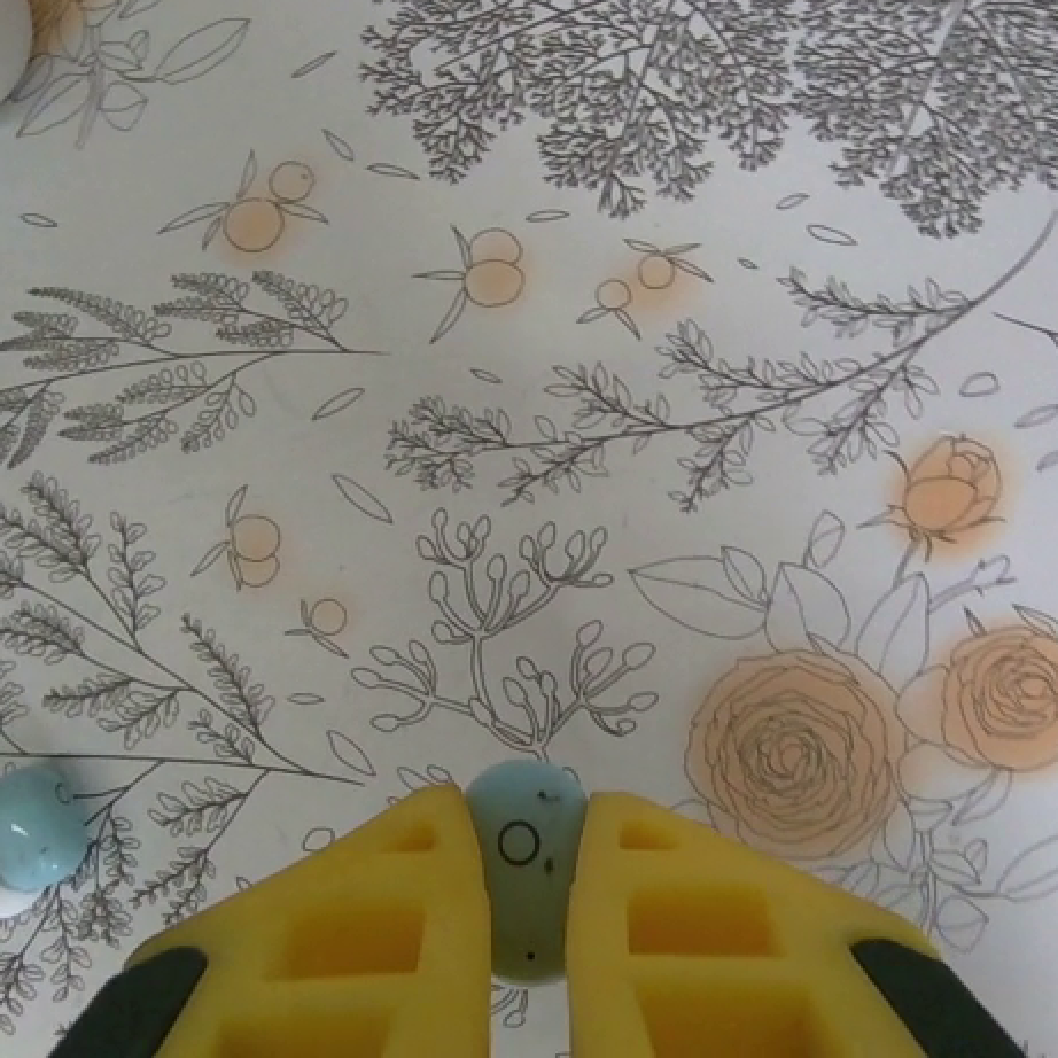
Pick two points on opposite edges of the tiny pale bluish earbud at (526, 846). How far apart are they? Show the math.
Actual size ≈ 2.0 cm
Edges: (526, 763), (526, 983)
Apparent size = 983 − 763 = 220 px
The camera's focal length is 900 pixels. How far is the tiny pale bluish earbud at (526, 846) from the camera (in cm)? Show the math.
Distance = focal length × actual size ÷ apparent size = 900 × 2.0 ÷ 220 = 8.2 cm
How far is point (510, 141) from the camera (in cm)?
17.0
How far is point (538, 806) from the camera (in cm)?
8.7
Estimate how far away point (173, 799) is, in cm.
16.8
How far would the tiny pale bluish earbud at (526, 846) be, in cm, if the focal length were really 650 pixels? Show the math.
Distance = focal length × actual size ÷ apparent size = 650 × 2.0 ÷ 220 = 5.9 cm
